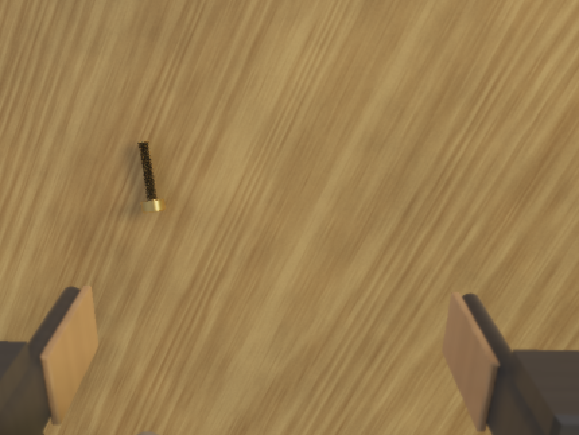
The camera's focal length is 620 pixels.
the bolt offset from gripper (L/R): Left 4.9 cm.
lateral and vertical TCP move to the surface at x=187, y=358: Left 3.7 cm, then down 7.9 cm.
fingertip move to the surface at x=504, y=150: Right 8.3 cm, then up 1.4 cm, then forward 9.7 cm.
